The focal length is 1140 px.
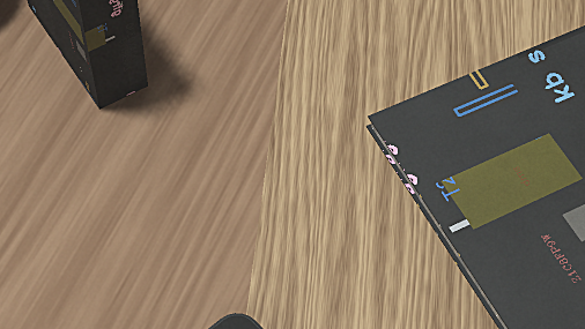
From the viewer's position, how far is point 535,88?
0.570 meters

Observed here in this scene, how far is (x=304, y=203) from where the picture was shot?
0.541 m

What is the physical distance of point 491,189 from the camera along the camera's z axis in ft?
1.764

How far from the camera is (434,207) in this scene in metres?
0.532

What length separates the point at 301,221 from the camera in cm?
53.6

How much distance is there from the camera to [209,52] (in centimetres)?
58.8

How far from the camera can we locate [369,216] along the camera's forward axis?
539 millimetres

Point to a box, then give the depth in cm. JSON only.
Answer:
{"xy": [84, 2], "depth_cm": 50.0}
